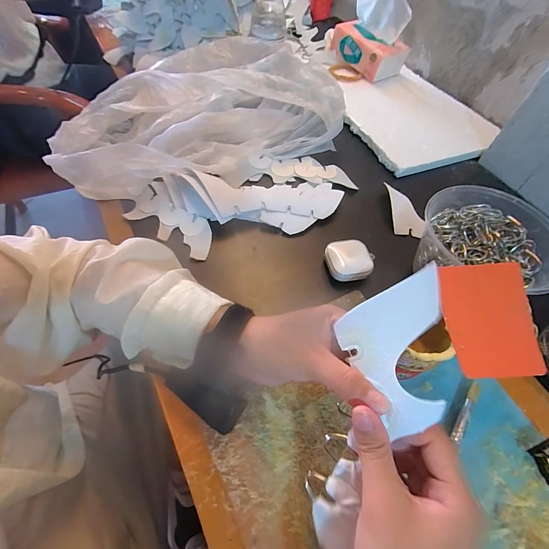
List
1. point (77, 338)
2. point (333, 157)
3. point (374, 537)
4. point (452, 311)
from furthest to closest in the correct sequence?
point (333, 157)
point (77, 338)
point (452, 311)
point (374, 537)

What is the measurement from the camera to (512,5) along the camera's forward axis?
500 mm

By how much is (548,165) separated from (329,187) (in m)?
0.33

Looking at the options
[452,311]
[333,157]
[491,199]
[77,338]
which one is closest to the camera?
[452,311]

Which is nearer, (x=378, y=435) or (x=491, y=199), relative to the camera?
(x=378, y=435)

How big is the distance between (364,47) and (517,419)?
2.223 ft

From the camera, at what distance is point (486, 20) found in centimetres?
53.8

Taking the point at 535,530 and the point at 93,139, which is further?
the point at 93,139

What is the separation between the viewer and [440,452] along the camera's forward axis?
0.17m

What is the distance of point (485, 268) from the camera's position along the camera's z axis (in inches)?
11.05

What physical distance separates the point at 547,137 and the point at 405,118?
8.82 inches

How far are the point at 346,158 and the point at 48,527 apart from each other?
0.61 metres

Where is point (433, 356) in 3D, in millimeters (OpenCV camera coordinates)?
(132, 68, 250)

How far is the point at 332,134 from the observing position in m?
0.47

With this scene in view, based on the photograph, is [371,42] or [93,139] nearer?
[93,139]

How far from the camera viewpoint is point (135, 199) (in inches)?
16.64

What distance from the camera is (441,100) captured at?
63.1 centimetres

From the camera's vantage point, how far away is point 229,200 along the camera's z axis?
1.308 ft

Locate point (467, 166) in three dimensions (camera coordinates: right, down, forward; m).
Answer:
(0.341, -0.192, 0.532)

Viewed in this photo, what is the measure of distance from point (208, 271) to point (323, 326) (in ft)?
0.61

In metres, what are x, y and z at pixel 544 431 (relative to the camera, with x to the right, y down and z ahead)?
(0.262, 0.152, 0.292)

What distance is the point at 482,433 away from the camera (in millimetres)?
285
